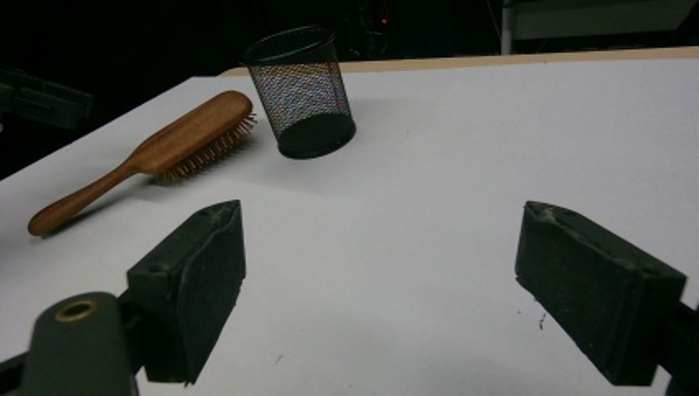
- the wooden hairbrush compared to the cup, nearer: cup
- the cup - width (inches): 3
